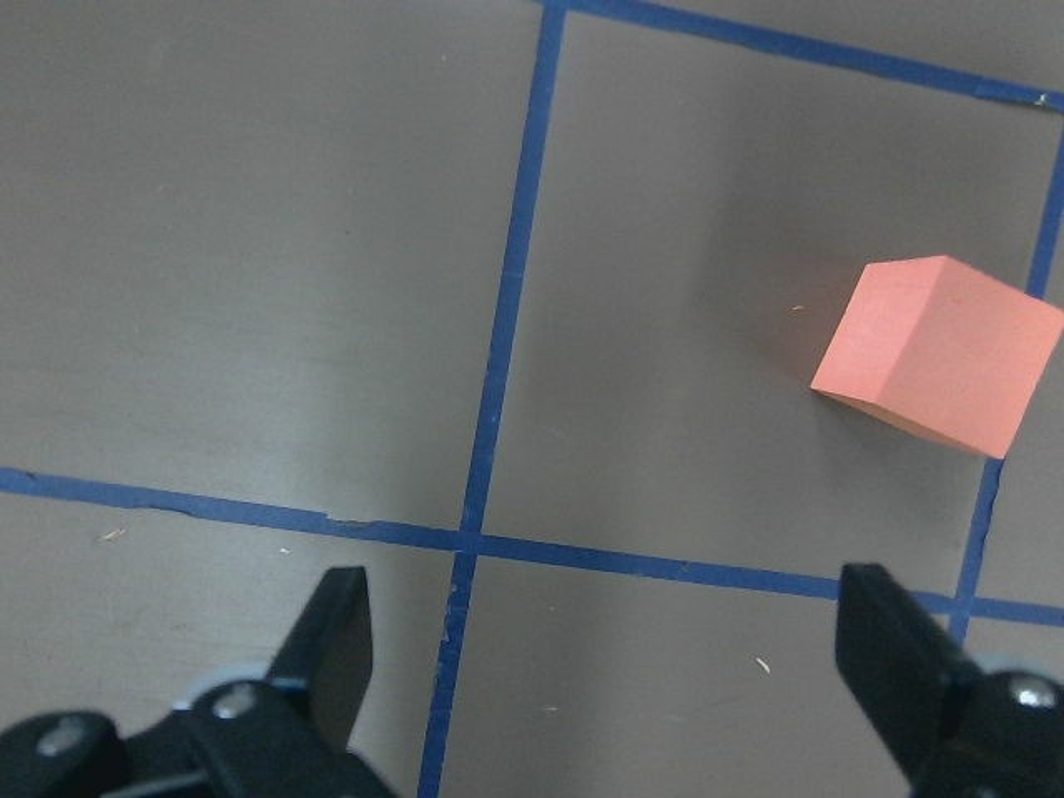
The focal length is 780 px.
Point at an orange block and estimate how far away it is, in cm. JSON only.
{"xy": [935, 353], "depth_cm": 29.7}
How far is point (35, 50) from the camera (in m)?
0.313
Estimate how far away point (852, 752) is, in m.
0.377
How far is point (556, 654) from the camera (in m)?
0.359
